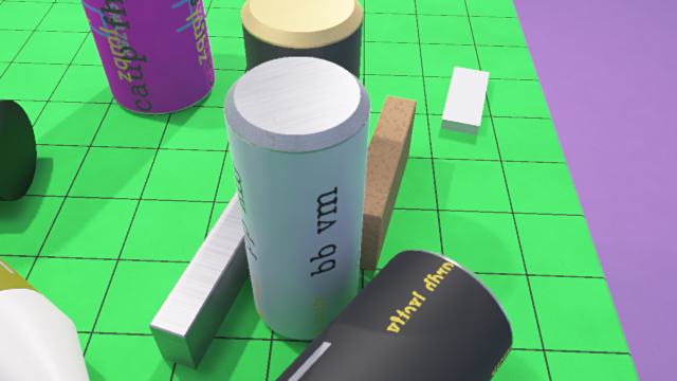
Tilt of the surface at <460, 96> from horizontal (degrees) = 0
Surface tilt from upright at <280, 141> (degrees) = 45
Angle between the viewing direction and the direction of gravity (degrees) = 43
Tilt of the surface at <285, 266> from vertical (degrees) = 0
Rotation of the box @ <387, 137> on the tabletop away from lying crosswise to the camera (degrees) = 74
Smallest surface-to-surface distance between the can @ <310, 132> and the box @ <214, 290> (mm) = 8
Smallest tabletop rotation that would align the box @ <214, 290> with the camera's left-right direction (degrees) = 71
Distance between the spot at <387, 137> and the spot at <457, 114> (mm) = 93
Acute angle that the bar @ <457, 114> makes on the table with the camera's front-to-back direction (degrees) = 15
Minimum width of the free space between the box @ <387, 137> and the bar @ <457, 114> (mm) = 37
